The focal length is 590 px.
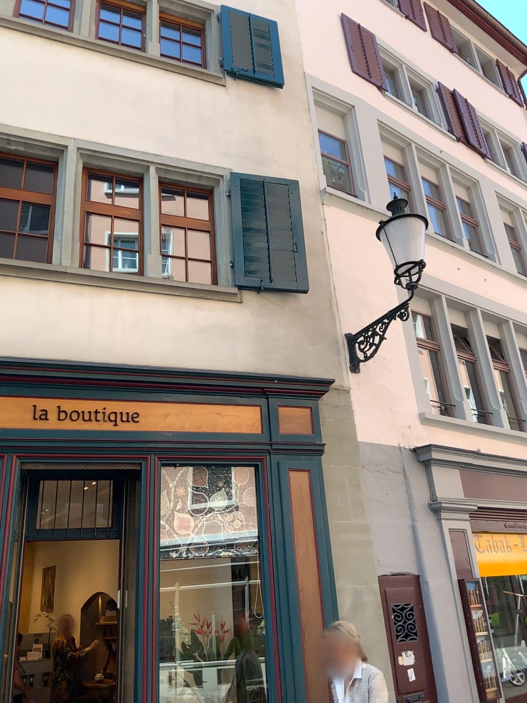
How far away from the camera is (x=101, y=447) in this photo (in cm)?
454

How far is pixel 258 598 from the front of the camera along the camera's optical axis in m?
4.69

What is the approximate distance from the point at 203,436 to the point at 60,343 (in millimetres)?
1379

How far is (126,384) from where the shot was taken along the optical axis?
475cm

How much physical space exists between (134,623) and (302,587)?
130cm

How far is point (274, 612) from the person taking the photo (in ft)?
14.9

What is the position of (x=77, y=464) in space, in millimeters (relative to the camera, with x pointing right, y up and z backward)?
(-1433, -874, -4484)

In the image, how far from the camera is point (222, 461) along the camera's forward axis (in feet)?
16.1

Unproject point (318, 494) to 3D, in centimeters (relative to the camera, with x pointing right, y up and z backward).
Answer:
(46, -122, -497)

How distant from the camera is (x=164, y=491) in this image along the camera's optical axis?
466 centimetres

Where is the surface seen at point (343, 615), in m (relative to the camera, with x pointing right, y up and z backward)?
(0.64, -2.17, -4.80)

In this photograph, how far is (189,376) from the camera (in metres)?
4.92

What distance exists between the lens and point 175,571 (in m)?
4.62

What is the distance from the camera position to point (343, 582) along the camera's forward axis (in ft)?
16.1
